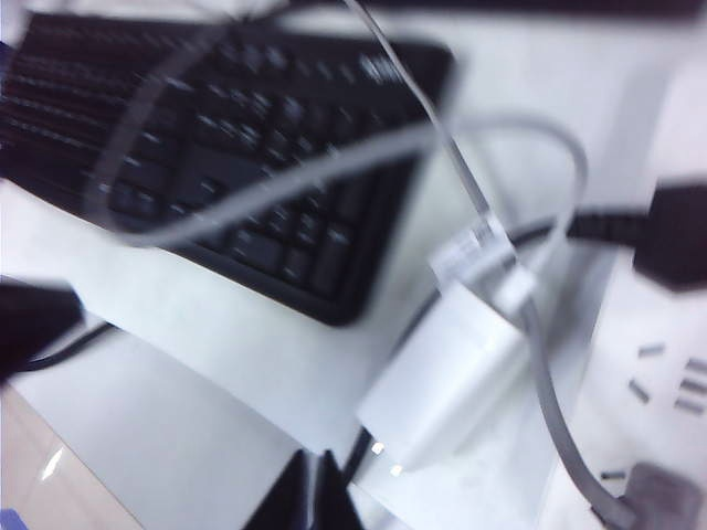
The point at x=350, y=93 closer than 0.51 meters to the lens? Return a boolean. True
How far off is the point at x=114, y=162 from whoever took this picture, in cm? 36.0 centimeters
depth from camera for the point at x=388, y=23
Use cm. 28.8 centimeters
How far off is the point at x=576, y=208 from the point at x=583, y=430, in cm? 9.3 centimeters
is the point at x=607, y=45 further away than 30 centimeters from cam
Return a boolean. False
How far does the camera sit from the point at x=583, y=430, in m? 0.174 meters
